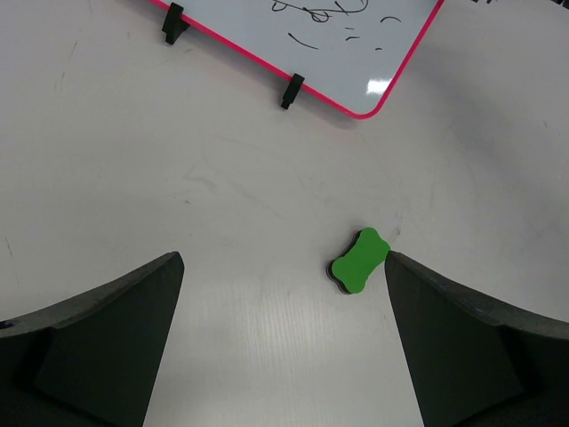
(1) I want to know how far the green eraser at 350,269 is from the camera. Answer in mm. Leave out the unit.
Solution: 356
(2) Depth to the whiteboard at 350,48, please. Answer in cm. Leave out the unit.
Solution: 38.2
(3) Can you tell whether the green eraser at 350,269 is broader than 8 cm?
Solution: Nope.
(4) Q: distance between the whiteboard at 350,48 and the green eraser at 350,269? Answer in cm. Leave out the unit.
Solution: 24.0
